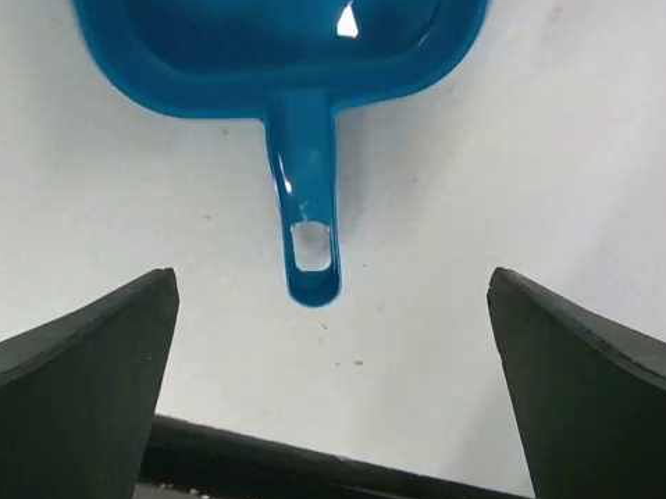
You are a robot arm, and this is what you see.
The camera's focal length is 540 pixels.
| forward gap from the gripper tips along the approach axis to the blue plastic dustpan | 6.4 centimetres |
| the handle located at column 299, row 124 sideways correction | left 0.8 centimetres |
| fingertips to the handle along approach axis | 4.0 centimetres |
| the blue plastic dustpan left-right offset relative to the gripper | left 1.2 centimetres |
